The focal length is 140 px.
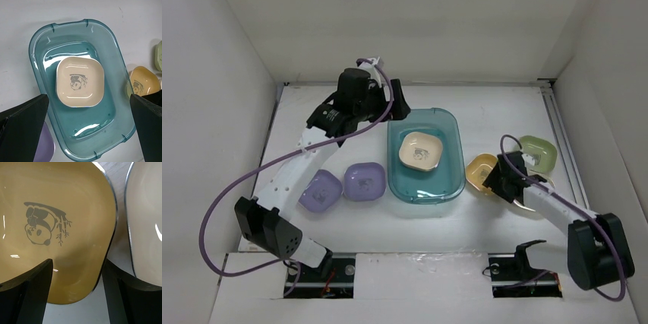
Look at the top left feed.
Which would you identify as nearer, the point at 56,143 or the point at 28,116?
the point at 28,116

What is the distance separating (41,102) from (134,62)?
470mm

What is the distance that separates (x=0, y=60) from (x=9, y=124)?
353mm

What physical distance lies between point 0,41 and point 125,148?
51.5cm

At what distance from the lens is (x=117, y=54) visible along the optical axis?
41.5 cm

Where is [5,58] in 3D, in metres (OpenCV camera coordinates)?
(-0.203, -0.061, 0.390)

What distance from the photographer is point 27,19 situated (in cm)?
41.9

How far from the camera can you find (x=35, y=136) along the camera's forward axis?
122mm

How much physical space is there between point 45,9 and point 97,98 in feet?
1.038

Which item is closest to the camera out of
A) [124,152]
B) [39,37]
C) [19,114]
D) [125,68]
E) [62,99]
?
[19,114]

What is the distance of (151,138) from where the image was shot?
94 millimetres

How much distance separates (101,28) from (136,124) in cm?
34.3

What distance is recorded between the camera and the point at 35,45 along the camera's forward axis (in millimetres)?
338

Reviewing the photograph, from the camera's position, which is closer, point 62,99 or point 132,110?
point 132,110

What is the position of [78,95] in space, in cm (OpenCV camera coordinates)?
(-0.8, 4.4, 41.8)

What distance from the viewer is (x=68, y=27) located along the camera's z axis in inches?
15.00

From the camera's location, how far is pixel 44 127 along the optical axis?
1.271 feet

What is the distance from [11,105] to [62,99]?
5.22 inches

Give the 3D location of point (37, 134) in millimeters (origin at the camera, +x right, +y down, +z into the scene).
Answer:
(-38, 48, 127)

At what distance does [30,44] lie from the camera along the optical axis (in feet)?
1.095

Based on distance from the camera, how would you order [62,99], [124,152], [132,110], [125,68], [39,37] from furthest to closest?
[124,152], [125,68], [62,99], [39,37], [132,110]

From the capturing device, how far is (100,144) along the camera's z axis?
0.415m
